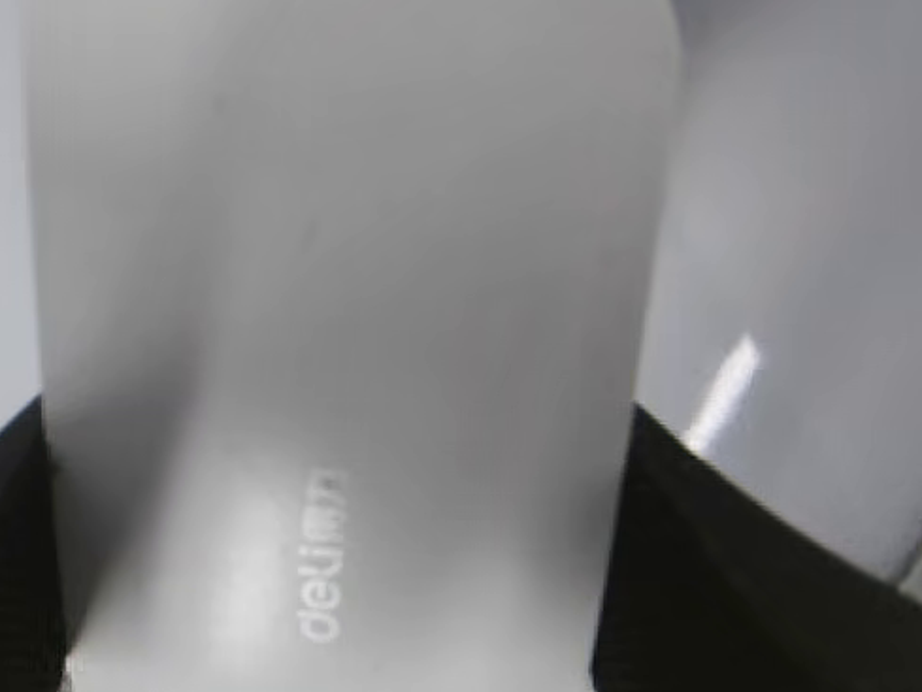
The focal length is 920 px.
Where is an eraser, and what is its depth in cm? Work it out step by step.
Location: (347, 300)
Edges: (38, 310), (643, 310)
Apparent size = 643 - 38 = 605 px
Actual size ~ 6.3 cm
Depth = focal length * actual size / apparent size = 920 * 6.3 / 605 = 9.6 cm
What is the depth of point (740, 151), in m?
0.150
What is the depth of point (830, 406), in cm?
16.8
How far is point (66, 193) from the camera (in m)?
0.094
